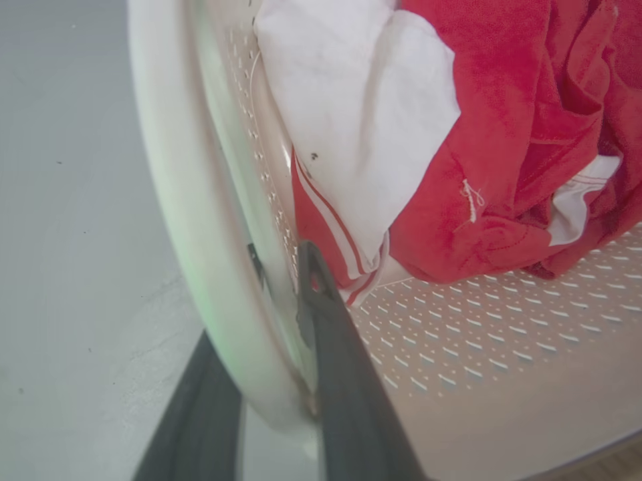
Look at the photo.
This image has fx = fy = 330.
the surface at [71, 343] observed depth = 224 millimetres.
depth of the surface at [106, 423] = 237 millimetres.
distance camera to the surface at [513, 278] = 224 millimetres.
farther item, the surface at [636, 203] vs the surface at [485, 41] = The surface at [636, 203].
